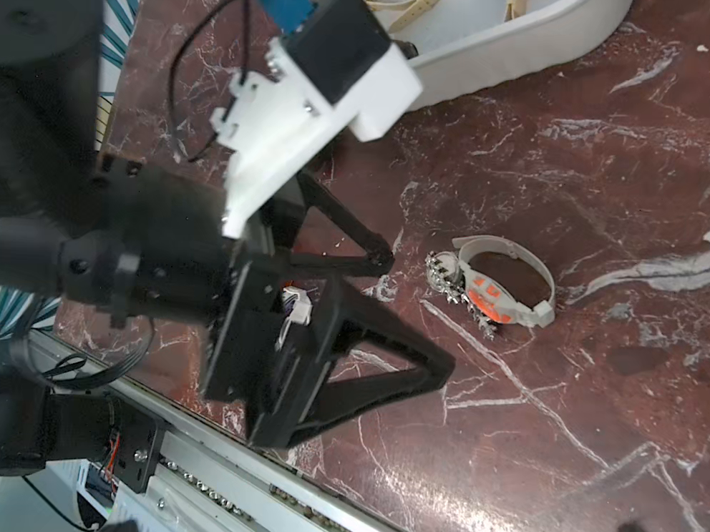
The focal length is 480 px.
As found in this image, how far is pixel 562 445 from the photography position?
26.7 cm

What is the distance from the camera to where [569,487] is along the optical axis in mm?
261

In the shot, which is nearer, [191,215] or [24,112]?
[24,112]

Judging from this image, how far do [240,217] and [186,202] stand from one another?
0.85 inches

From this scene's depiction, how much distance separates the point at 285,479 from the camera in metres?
0.384

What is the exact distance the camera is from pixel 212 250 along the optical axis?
0.188 meters

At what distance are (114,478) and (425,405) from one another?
1.274ft

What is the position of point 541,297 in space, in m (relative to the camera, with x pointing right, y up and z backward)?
(0.113, -0.018, -0.290)

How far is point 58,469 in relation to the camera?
604mm

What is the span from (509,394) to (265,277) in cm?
18.7

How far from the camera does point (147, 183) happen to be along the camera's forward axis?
187mm

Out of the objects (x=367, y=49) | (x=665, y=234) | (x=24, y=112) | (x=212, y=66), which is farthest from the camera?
(x=212, y=66)

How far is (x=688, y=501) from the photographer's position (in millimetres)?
228

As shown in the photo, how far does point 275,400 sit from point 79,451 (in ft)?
1.392

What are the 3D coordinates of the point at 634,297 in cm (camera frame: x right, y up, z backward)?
(15.3, -1.6, -26.0)

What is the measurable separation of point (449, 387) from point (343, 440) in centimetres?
9.5

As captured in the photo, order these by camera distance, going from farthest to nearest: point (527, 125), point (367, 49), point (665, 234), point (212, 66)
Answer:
1. point (212, 66)
2. point (527, 125)
3. point (665, 234)
4. point (367, 49)

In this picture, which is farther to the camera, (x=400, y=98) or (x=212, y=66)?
(x=212, y=66)

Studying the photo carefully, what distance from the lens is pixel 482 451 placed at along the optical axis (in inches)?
11.55

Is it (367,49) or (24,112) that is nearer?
(24,112)

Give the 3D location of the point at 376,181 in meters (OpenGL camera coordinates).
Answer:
(0.018, 0.063, -0.389)

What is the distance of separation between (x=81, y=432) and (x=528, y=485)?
43.7 cm

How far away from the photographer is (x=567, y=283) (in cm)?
28.3
